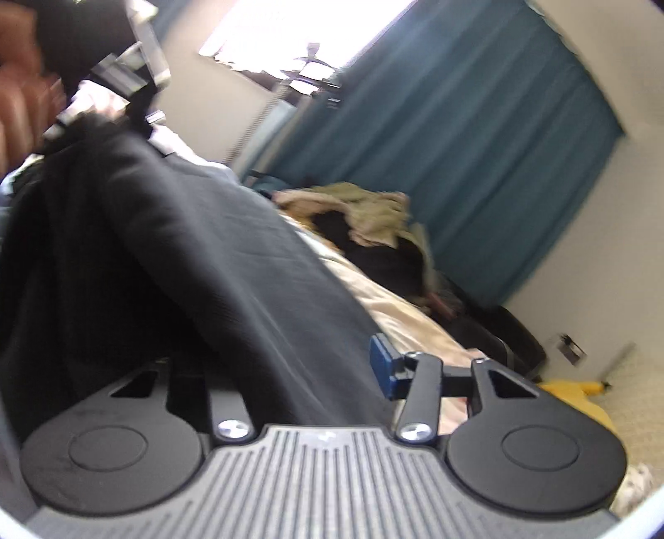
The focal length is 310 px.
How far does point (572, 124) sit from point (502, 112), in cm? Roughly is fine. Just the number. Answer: 57
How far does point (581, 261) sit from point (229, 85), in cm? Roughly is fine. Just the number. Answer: 220
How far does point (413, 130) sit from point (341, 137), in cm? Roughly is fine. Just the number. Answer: 37
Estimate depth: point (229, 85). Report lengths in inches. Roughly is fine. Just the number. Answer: 55
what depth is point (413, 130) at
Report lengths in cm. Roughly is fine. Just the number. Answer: 141
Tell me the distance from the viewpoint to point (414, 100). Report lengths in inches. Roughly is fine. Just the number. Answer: 53
